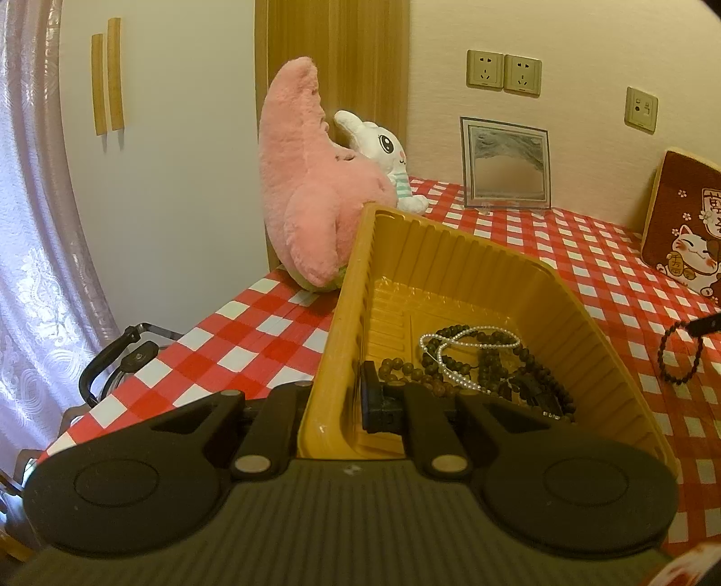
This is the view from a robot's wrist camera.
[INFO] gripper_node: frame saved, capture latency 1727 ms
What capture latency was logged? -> The logged capture latency was 1727 ms.
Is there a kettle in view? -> No, there isn't.
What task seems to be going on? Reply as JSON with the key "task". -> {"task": "collecting beaded bracelets in a container"}
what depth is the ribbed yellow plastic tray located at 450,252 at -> 0.308 metres
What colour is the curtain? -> Pale lilac
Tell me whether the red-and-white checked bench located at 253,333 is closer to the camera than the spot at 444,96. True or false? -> True
